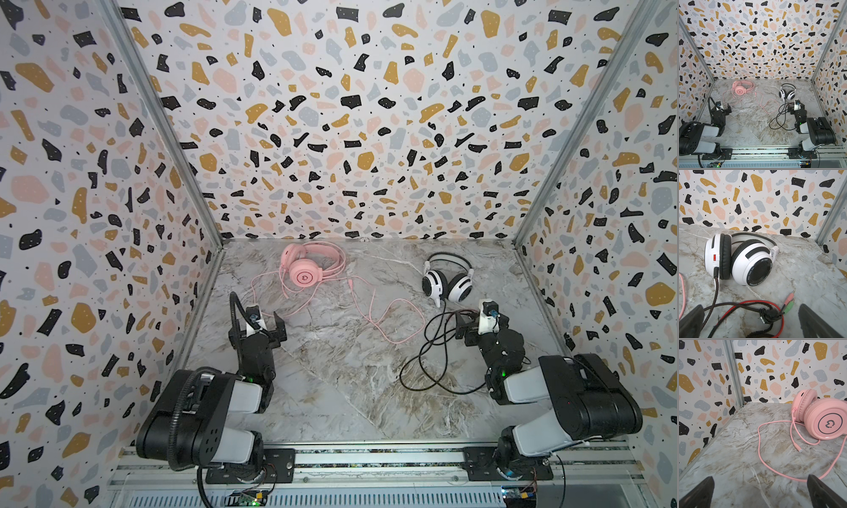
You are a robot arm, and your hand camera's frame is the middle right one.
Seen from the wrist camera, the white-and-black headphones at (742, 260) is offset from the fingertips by 0.6 inches to the left.
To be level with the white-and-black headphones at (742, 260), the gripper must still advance 3.6 inches.
